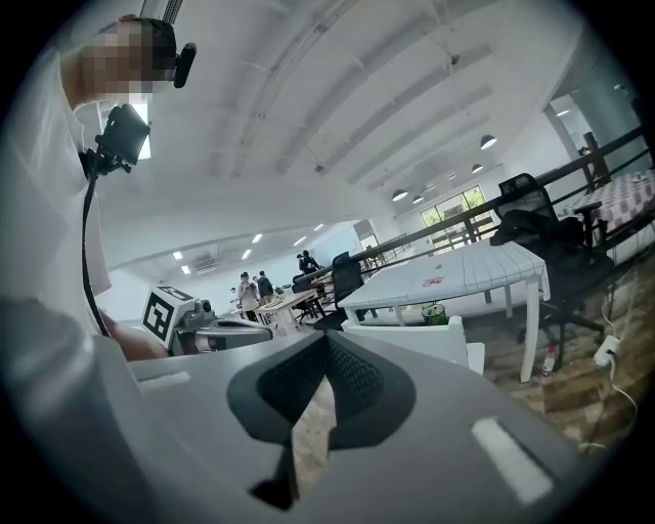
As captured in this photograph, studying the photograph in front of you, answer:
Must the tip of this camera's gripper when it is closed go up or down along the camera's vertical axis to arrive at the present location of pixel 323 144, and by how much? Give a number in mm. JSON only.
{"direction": "up", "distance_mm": 2699}

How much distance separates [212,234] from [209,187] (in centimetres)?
108.8

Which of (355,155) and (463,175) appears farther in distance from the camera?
(463,175)

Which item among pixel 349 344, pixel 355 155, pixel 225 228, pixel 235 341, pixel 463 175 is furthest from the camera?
pixel 463 175

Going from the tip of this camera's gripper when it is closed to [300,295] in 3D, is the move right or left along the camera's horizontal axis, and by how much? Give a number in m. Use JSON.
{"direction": "left", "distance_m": 0.481}

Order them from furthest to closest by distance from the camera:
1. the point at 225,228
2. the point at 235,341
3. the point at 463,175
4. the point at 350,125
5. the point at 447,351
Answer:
1. the point at 463,175
2. the point at 350,125
3. the point at 225,228
4. the point at 447,351
5. the point at 235,341

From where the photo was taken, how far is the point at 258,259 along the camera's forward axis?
5948 mm

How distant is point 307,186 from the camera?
403.2 cm

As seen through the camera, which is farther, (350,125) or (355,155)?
(355,155)

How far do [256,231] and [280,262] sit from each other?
324.4cm

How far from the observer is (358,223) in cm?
570.6

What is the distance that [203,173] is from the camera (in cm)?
230.1

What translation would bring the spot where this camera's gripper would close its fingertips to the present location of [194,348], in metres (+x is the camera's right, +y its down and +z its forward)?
(-0.160, 0.063, 0.035)

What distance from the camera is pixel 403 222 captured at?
5887 mm

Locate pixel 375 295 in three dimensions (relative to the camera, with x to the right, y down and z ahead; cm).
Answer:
(32.2, 26.4, 100.6)

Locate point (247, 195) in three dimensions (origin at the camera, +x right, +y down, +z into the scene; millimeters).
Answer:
(-1662, -1252, 2869)

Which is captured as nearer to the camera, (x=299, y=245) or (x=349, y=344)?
(x=349, y=344)

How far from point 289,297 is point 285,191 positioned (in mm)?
2464

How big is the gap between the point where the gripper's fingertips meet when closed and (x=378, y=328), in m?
0.392

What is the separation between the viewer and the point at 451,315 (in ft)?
4.133

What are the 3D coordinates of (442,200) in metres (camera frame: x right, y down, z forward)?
(4.760, -2.336, 5.328)

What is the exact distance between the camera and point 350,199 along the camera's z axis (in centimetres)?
495.6

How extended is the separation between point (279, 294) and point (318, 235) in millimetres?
3204

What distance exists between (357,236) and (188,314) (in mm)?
5709

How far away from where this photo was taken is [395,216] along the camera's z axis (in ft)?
19.513

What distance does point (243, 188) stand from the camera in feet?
9.413

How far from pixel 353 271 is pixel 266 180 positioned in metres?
2.988
